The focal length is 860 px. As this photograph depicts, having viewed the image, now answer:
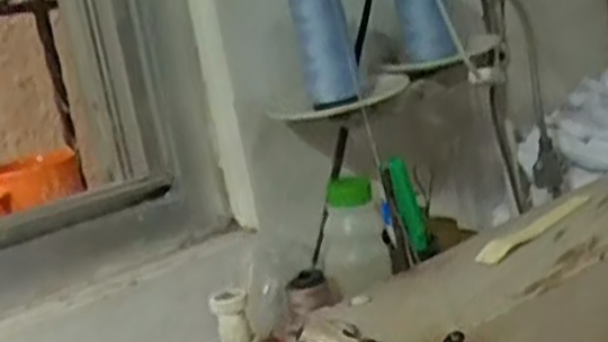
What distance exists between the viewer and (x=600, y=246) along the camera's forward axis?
44.2 cm

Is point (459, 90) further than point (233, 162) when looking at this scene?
Yes

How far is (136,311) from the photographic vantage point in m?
0.680

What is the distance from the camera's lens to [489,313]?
381mm

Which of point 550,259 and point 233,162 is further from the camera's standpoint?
point 233,162

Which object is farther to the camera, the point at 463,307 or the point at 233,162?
the point at 233,162

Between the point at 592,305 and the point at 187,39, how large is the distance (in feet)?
1.469

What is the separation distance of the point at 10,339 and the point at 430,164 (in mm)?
503

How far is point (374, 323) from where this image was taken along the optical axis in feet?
1.214

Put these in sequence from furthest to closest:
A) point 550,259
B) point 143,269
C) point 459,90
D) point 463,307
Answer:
point 459,90, point 143,269, point 550,259, point 463,307

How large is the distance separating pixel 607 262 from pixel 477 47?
1.661 feet

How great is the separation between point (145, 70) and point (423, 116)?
0.299m

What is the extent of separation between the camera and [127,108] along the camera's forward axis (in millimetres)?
756

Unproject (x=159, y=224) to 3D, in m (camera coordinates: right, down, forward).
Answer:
(-0.125, 0.047, 0.762)

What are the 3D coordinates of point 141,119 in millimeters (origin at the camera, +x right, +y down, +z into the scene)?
(-138, -43, 752)

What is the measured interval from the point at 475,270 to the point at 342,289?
38.1 centimetres

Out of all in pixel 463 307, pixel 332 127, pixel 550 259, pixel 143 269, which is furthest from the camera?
pixel 332 127

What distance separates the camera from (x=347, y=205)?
0.760m

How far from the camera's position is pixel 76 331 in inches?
25.55

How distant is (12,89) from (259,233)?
0.826m

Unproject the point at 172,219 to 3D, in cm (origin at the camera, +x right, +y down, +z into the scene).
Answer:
(-11.3, 4.3, 76.1)

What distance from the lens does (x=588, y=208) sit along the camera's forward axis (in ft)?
1.560

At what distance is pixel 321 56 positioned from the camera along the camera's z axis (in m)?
0.725
